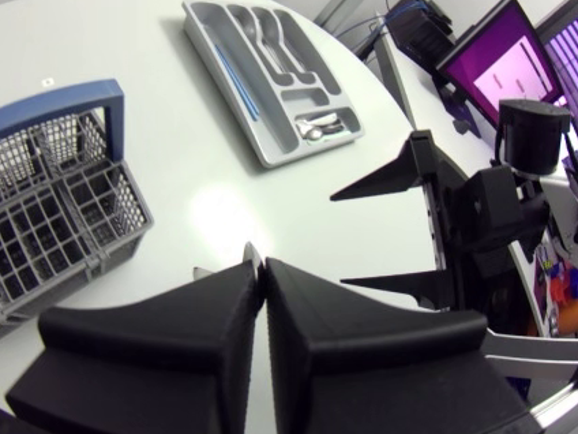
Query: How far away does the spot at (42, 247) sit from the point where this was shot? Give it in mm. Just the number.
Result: 187
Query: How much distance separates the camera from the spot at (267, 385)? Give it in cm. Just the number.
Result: 35.3
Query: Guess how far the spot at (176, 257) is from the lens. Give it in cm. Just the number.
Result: 35.2
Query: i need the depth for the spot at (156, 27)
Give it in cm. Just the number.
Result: 45.4
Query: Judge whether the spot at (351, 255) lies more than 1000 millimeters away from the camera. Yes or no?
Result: no
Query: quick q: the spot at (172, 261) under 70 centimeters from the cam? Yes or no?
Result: yes
